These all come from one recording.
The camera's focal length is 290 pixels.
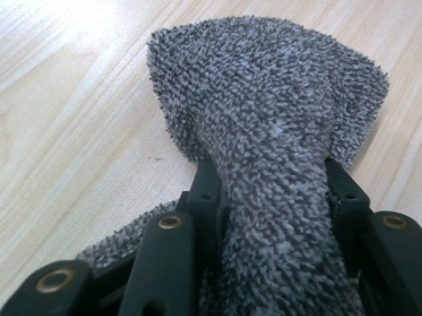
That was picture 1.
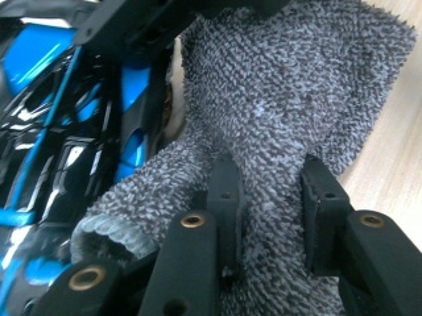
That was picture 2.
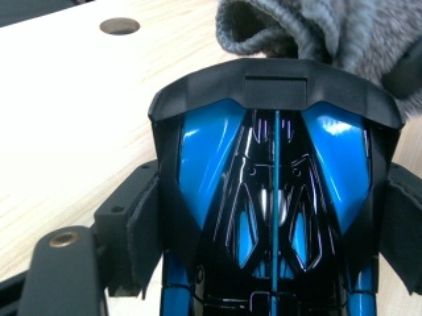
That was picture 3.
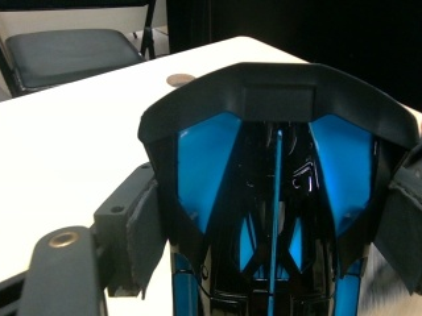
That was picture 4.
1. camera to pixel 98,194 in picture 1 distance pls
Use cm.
13
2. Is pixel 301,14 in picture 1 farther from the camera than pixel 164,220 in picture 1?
Yes.
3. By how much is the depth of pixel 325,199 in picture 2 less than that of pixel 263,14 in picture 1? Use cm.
8
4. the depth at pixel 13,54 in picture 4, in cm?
100
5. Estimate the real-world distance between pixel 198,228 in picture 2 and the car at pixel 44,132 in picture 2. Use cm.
7
